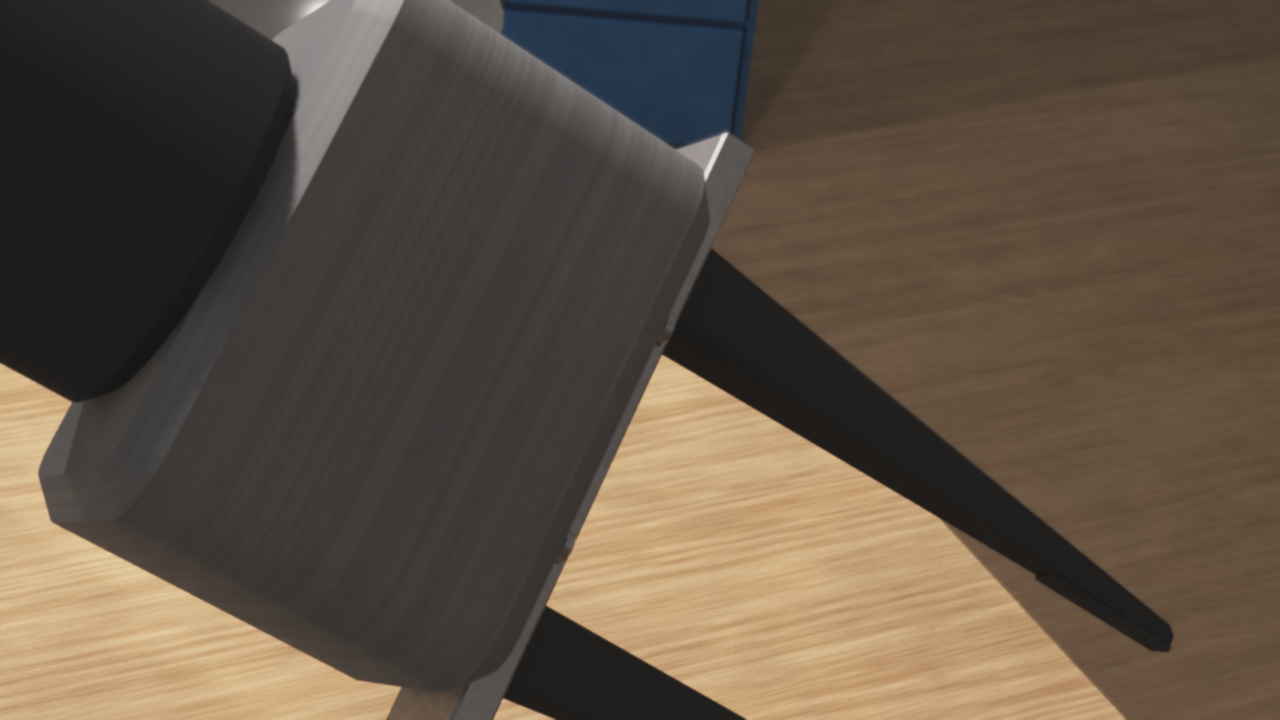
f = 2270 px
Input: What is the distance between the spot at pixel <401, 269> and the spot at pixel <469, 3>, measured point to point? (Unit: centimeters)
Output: Around 57 cm.
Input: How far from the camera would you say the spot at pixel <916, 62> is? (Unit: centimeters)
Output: Close to 312 cm.
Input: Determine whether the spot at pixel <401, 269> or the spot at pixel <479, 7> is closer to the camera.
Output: I'd say the spot at pixel <401, 269>.
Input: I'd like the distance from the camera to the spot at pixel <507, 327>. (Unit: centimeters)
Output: Somewhere near 30 cm.
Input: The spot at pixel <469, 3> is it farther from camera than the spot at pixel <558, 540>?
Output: yep
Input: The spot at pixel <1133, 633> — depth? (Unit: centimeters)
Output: Roughly 38 cm from the viewpoint.
